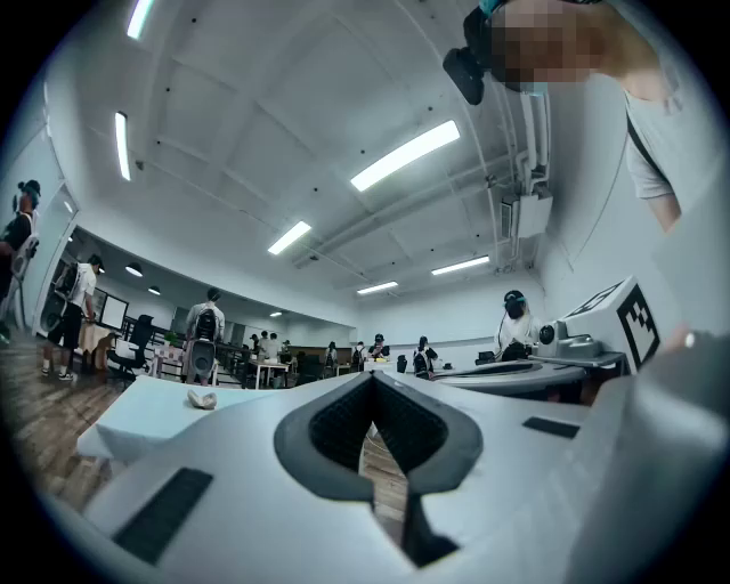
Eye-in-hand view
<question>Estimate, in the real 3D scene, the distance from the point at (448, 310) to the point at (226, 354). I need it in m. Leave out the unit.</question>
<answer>6.82</answer>
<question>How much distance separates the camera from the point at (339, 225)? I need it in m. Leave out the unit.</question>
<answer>3.46</answer>
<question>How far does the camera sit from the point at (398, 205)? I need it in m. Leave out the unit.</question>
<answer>2.76</answer>
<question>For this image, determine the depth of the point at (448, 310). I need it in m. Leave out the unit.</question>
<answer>4.51</answer>
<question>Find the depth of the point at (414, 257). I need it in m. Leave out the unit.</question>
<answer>4.15</answer>
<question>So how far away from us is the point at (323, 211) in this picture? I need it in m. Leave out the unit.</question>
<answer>3.14</answer>
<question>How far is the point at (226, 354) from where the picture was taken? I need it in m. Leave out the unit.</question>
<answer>4.27</answer>
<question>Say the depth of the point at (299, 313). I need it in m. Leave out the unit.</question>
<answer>4.54</answer>
